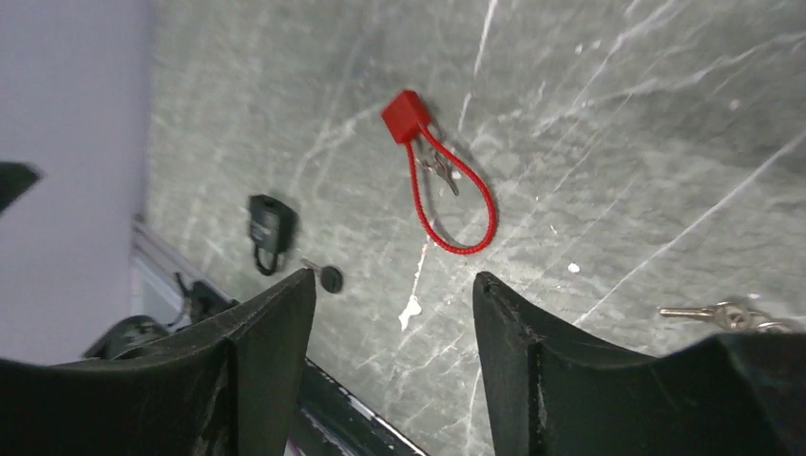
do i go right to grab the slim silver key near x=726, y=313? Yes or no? yes
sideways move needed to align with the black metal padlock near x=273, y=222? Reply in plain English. The side-to-side move that centers the gripper on the black metal padlock near x=273, y=222 is 138 millimeters to the left.
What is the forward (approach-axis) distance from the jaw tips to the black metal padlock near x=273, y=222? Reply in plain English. The fingertips would come level with the black metal padlock near x=273, y=222 after a forward move of 198 millimeters.
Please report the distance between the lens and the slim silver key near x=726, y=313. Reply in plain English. From the viewpoint of this photo, the slim silver key near x=726, y=313 is 239 millimeters away.
